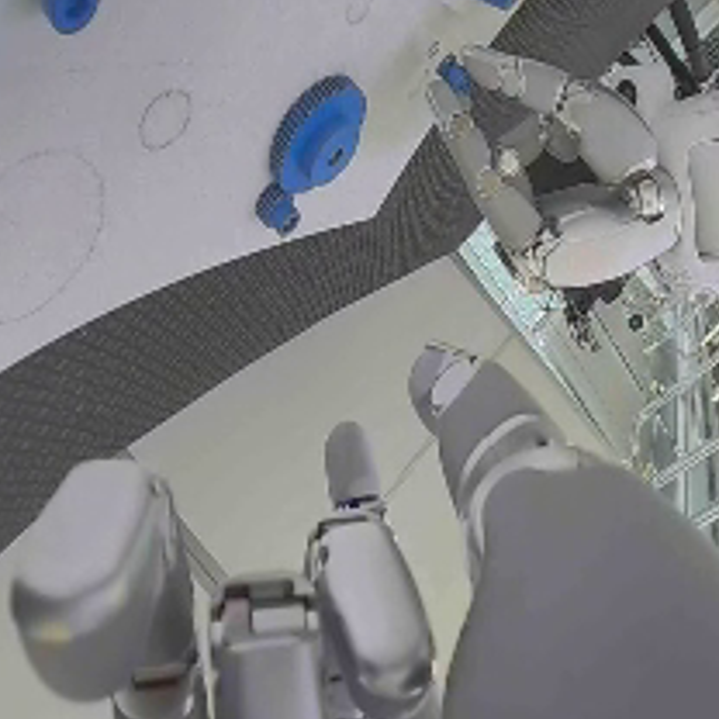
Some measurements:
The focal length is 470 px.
Between the spot at pixel (312,305) and the spot at pixel (233,112), the greater distance from the camera belongs to the spot at pixel (312,305).
Of the spot at pixel (444,202) and the spot at pixel (423,112), the camera is farther from the spot at pixel (444,202).
The camera sees the spot at pixel (146,133) at a depth of 18.6 centimeters.
The distance between the lens and the spot at pixel (409,178) is 44.8 centimeters.
The spot at pixel (178,195) lies at roughly 22.7 centimeters from the camera.
